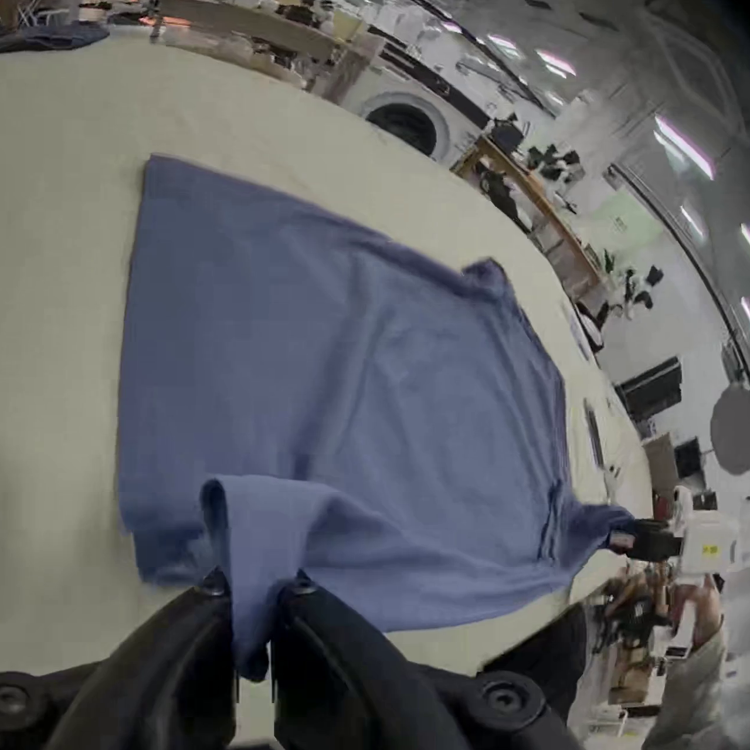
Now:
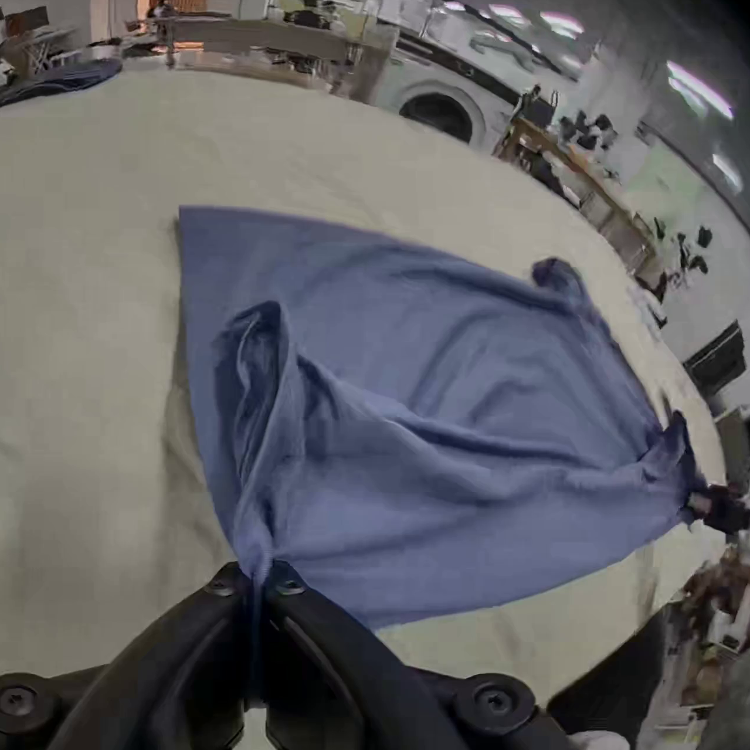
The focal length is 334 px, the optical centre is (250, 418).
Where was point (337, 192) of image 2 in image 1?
[297, 184]
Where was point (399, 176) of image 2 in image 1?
[358, 178]
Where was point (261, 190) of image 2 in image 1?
[226, 173]
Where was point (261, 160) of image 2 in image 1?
[230, 144]
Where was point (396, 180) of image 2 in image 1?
[355, 181]
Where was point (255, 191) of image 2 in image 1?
[220, 173]
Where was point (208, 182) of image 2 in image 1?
[177, 158]
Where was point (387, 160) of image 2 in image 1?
[349, 161]
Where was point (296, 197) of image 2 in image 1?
[258, 184]
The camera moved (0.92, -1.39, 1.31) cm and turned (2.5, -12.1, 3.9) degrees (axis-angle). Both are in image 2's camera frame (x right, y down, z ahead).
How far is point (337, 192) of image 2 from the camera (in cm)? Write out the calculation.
In image 1: (297, 184)
Lens distortion: too large to triangulate
Depth by eye ≈ 31.2 cm
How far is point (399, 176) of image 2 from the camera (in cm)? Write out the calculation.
In image 1: (358, 178)
Lens distortion: too large to triangulate
Depth by eye ≈ 36.9 cm
